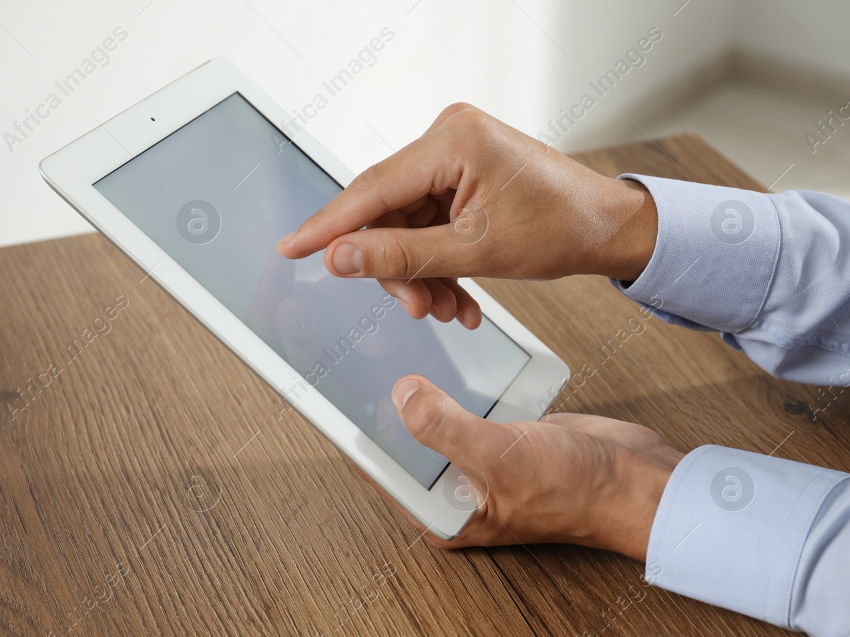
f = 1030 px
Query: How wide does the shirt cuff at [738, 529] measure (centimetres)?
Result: Around 7.6 centimetres across.
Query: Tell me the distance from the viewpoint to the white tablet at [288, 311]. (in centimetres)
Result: Maybe 42.6 centimetres.
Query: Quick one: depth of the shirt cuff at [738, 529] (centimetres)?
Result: Close to 40.1 centimetres.
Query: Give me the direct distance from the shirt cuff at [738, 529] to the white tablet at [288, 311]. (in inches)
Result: About 7.8 inches.
